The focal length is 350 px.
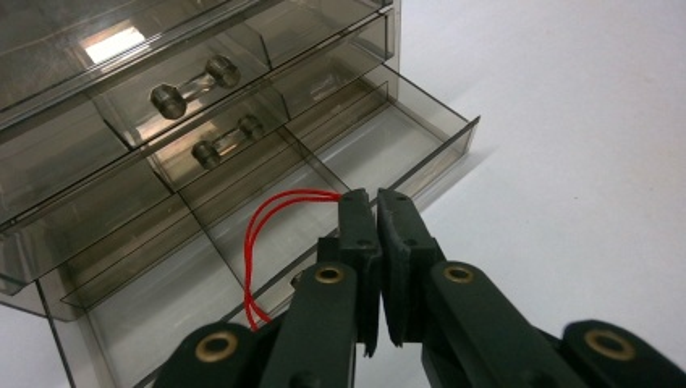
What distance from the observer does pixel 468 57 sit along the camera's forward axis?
26.7 cm

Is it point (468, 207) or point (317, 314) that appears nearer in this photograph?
point (317, 314)

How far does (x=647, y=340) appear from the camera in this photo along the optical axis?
0.497ft

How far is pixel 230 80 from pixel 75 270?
0.474ft

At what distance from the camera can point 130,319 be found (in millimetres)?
180

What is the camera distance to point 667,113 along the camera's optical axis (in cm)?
21.8

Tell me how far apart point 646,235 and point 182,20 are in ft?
0.785

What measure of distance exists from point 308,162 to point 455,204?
0.304 feet

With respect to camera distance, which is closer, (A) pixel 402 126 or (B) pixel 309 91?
(B) pixel 309 91

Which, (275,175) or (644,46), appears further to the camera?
(644,46)

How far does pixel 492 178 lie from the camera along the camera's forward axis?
8.05 inches

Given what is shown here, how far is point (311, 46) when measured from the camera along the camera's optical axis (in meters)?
0.173

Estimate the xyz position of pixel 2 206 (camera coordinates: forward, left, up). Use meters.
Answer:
(0.130, 0.127, -0.004)

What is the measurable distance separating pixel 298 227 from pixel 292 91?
74 millimetres

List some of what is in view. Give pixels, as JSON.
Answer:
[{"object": "thin red band", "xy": [254, 235]}]

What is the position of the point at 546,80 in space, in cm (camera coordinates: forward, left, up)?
(24.6, -14.3, 8.1)

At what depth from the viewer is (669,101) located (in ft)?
0.736

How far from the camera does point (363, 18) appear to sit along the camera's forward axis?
0.602ft
